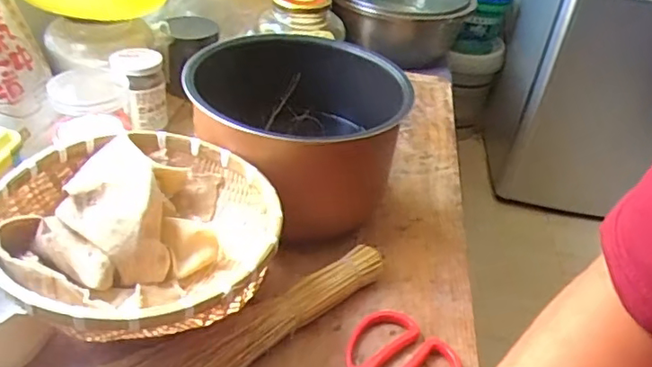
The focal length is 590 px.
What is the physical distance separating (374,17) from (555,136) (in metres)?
1.111

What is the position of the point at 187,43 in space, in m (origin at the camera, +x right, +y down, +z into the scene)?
(-0.190, -0.191, 0.815)

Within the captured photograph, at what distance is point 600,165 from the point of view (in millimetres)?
1971

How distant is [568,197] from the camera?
2054 millimetres

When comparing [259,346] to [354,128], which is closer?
[259,346]

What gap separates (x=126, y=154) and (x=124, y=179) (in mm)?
34

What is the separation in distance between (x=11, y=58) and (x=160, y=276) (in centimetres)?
35.5

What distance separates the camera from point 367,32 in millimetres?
1004

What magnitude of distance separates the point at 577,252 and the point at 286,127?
5.563 feet

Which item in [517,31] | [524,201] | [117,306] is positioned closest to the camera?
[117,306]

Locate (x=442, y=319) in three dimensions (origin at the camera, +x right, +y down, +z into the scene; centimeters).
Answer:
(11.1, 13.0, 56.9)

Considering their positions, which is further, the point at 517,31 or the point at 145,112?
the point at 517,31

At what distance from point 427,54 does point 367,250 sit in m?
0.622

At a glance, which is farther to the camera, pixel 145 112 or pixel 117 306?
pixel 145 112

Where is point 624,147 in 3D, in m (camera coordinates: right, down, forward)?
(0.961, -0.117, 1.915)

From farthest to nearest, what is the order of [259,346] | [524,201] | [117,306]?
[524,201] > [259,346] > [117,306]

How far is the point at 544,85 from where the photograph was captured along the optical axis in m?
1.758

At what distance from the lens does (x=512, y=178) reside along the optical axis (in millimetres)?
2025

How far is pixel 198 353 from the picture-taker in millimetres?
462

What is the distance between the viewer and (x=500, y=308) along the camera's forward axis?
2.079 meters

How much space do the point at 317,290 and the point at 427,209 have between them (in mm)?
222

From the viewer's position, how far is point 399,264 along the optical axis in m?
0.622

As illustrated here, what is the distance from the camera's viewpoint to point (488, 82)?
90.80 inches
